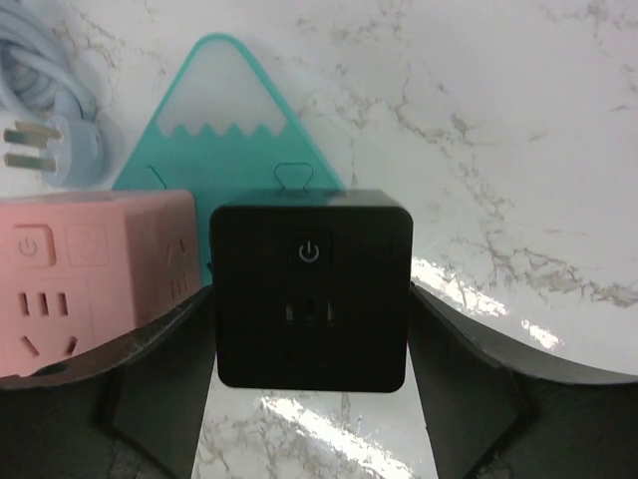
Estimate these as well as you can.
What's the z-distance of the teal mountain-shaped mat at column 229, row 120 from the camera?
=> 211 mm
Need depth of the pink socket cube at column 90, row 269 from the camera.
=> 123 mm
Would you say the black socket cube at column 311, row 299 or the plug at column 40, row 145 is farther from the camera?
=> The plug
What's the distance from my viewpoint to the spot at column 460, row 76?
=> 206 mm
